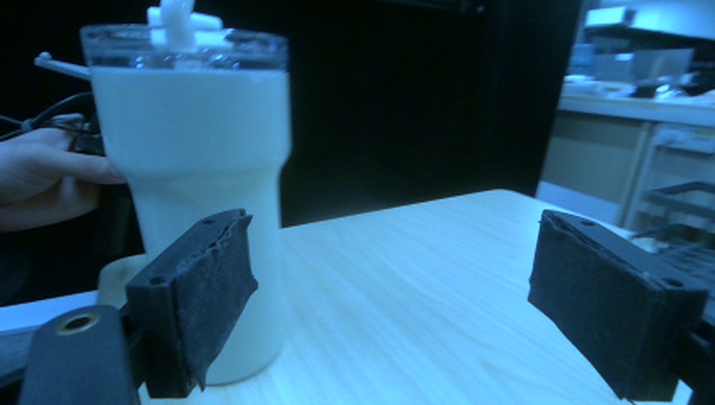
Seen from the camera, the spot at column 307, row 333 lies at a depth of 11.7 in.
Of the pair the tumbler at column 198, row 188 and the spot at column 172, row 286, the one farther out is the tumbler at column 198, row 188.
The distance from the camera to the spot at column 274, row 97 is 7.9 in.
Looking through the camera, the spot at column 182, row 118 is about 7.0 in away.
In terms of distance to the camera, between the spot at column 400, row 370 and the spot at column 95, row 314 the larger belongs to the spot at column 400, row 370.
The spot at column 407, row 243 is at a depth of 17.8 in.
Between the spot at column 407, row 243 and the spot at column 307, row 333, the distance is 7.7 in.
